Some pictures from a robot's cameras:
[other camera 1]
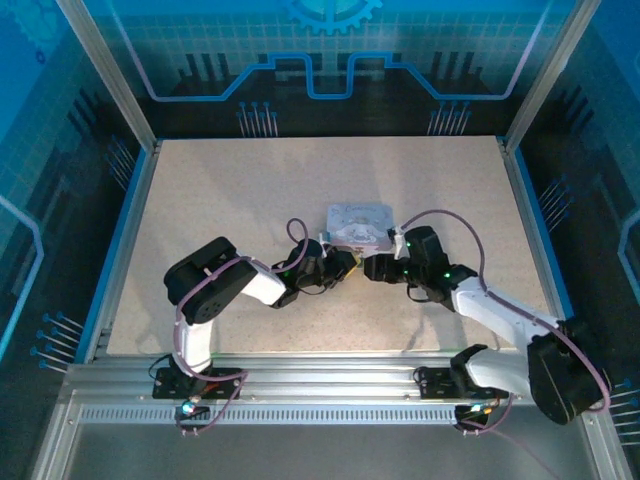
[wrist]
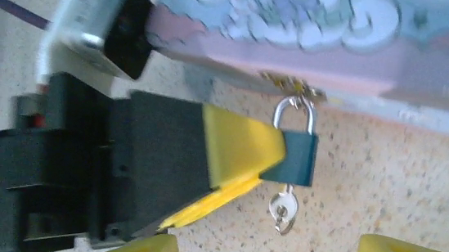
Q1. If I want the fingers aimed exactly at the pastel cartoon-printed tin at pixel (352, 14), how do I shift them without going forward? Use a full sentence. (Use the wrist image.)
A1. Lining up the fingers on the pastel cartoon-printed tin at pixel (352, 14) means moving them 2.9 centimetres to the right and 6.0 centimetres up.

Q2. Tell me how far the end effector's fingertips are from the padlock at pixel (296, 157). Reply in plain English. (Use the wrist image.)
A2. Distance from the fingertips to the padlock at pixel (296, 157): 6.0 centimetres.

